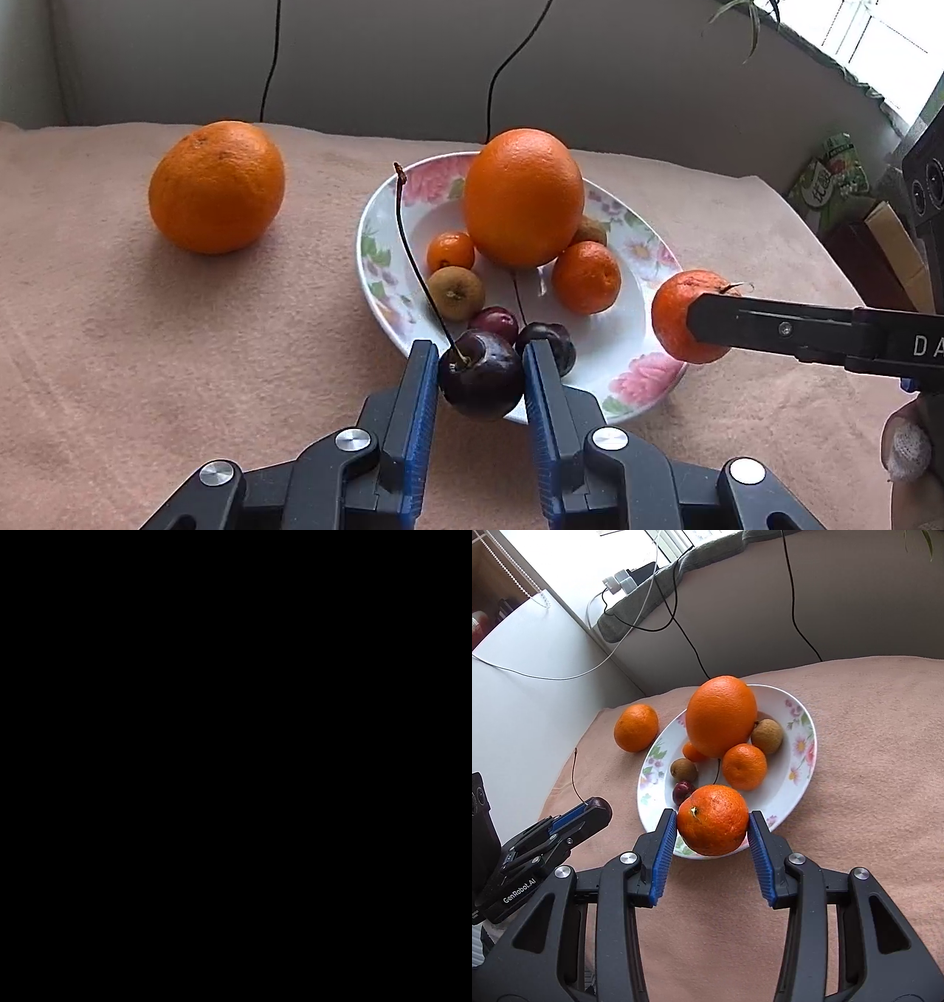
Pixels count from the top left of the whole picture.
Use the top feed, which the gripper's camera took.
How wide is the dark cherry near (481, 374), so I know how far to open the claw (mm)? about 23mm
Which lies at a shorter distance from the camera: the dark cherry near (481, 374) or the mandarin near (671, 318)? the dark cherry
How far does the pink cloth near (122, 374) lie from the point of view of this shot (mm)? about 143mm
